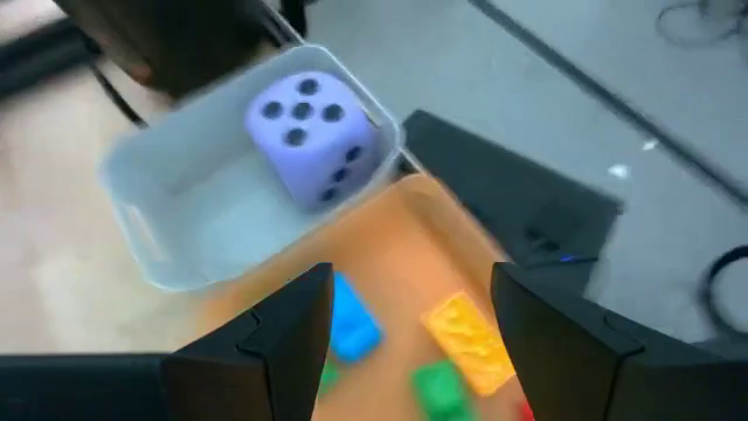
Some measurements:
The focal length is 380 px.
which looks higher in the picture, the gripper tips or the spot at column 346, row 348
the gripper tips

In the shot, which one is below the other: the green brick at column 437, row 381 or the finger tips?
the green brick at column 437, row 381

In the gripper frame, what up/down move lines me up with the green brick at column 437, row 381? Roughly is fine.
14 cm down

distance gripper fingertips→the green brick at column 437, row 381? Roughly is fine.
17 cm

